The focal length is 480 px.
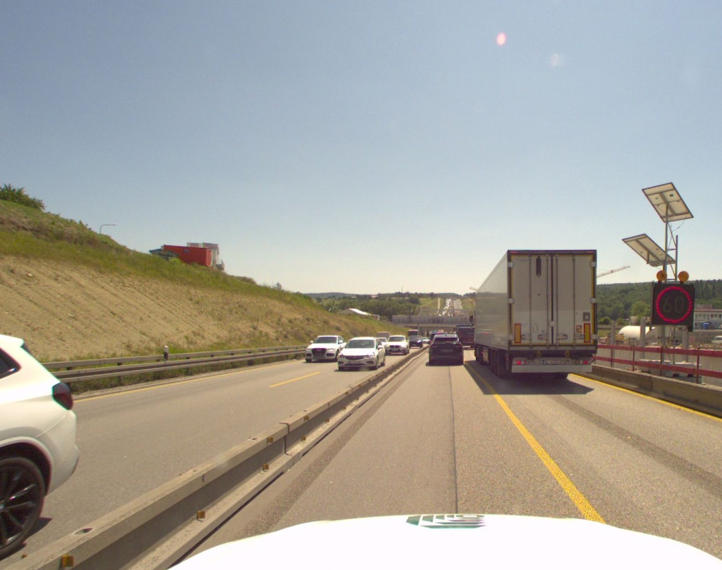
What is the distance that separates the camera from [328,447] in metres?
6.50

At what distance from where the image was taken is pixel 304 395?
12.5 meters

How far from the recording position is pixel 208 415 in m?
9.85

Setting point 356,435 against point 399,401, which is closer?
point 356,435

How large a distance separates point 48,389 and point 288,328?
4922 cm

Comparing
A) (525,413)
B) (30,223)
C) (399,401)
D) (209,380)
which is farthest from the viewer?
(30,223)

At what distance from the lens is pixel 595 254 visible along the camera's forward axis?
12.8 meters

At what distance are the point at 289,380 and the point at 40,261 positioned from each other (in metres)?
18.5

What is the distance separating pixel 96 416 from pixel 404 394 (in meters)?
8.43

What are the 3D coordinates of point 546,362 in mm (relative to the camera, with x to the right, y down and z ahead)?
(5365, 2188, 12917)

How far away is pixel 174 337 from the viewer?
29155 millimetres

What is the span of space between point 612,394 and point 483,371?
8455 millimetres

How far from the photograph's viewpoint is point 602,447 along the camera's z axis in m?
5.73

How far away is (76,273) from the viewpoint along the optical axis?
97.6 ft

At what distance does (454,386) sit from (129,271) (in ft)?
94.7

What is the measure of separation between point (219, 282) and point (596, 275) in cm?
4531

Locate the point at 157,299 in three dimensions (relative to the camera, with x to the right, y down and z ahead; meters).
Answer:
(-13.00, 1.10, 34.30)

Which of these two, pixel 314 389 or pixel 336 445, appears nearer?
pixel 336 445

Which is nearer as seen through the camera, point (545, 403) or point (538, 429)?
point (538, 429)

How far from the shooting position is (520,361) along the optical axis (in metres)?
12.9

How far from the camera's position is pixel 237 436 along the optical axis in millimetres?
7637

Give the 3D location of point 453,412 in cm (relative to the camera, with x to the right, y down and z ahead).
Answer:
(186, 250, 910)

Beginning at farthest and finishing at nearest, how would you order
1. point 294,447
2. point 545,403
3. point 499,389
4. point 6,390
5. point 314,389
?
point 314,389 → point 499,389 → point 545,403 → point 294,447 → point 6,390
